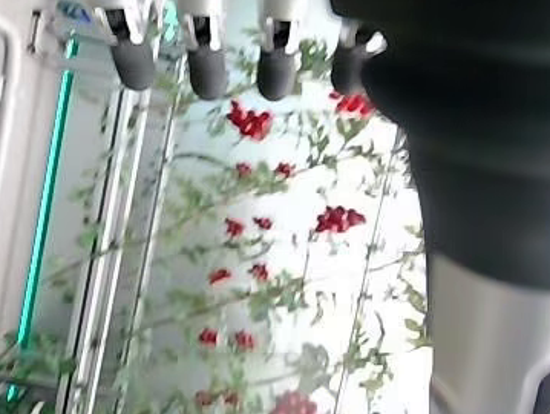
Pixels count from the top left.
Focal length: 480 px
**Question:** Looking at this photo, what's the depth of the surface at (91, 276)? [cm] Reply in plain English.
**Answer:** Roughly 87.1 centimetres.

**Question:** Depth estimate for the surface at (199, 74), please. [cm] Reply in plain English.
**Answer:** Roughly 18.4 centimetres.

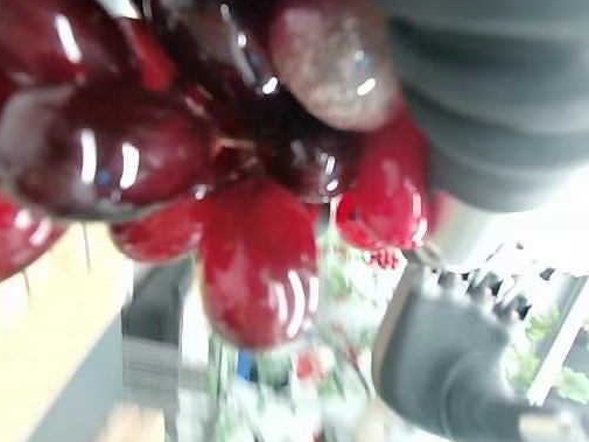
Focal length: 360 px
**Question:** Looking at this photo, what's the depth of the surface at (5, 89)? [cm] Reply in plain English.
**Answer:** Roughly 7.3 centimetres.

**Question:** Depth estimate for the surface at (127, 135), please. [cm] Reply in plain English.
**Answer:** Roughly 6.7 centimetres.

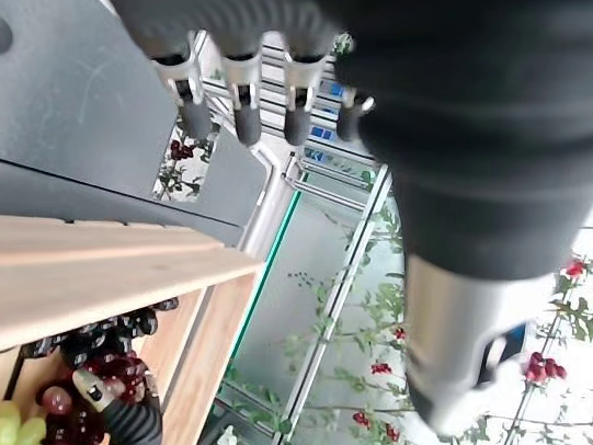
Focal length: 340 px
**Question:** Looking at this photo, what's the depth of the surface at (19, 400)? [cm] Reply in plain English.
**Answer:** Roughly 30.3 centimetres.

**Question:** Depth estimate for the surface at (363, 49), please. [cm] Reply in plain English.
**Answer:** Roughly 6.3 centimetres.

